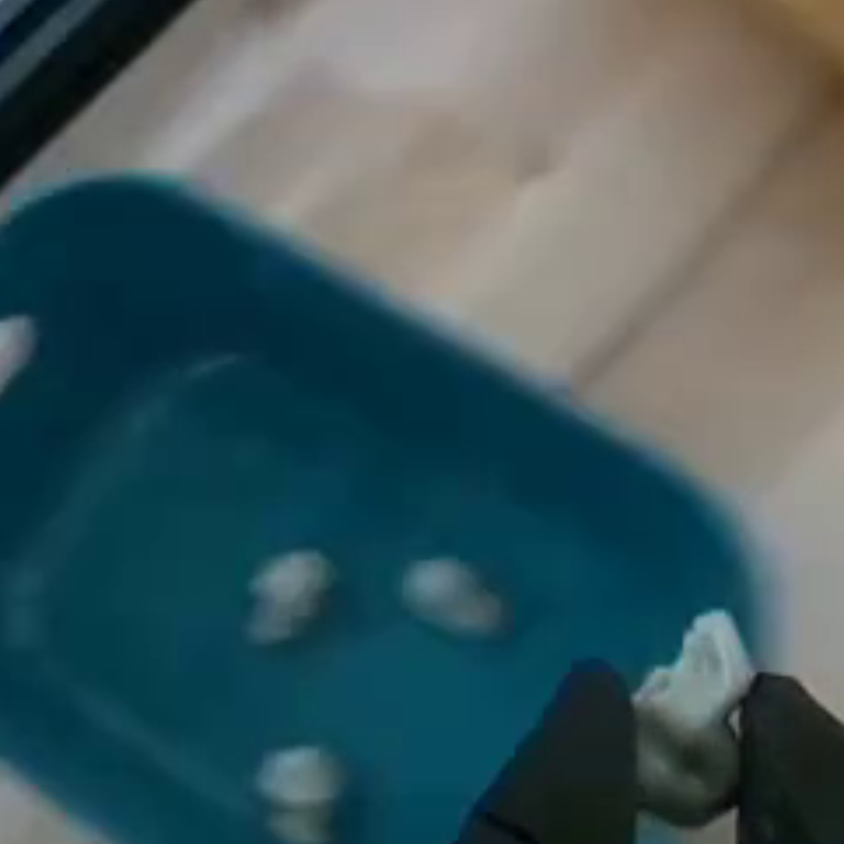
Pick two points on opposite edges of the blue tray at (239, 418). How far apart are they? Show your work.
True span: about 10.3 cm
Edges: (112, 835), (418, 325)
Span in pixels = sqrt((418 - 112)^2 + (835 - 325)^2) = 595 px
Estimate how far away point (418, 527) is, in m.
0.24
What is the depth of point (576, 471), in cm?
20.1
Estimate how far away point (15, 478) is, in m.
0.23
